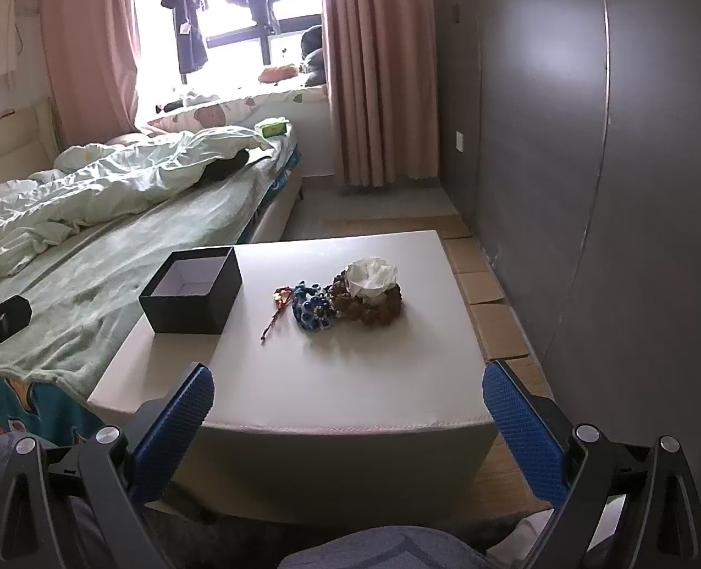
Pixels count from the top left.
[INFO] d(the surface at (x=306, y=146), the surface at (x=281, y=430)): 1.8 metres
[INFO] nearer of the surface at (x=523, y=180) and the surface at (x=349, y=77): The surface at (x=523, y=180)
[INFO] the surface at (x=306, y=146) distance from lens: 1.8 metres
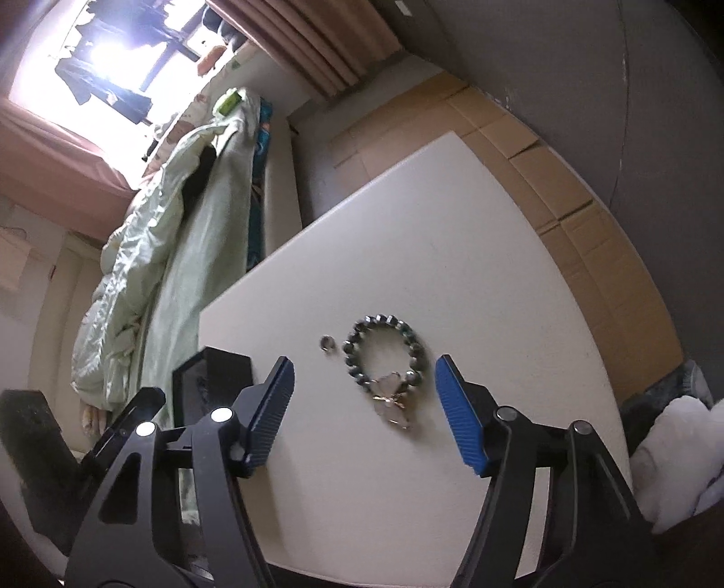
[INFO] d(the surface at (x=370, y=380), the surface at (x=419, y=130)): 1.0 metres
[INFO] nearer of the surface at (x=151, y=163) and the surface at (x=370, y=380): The surface at (x=370, y=380)
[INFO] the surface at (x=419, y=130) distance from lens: 0.9 metres
